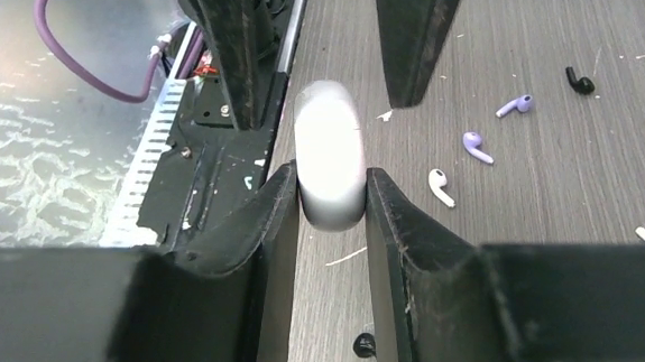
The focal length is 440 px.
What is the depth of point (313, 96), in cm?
13.1
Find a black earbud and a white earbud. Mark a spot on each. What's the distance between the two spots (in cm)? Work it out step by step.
Black earbud: pixel (583, 86), depth ~ 38.8 cm
White earbud: pixel (436, 178), depth ~ 35.9 cm
Difference in the image plane ~ 15.8 cm
Depth difference = 38.8 - 35.9 = 2.9 cm
Total distance = sqrt(difference in the image plane**2 + depth difference**2) = sqrt(15.8**2 + 2.9**2) = 16.1 cm
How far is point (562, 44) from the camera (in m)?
0.425
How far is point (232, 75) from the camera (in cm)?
10.5
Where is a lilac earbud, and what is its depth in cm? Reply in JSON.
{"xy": [523, 103], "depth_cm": 38.0}
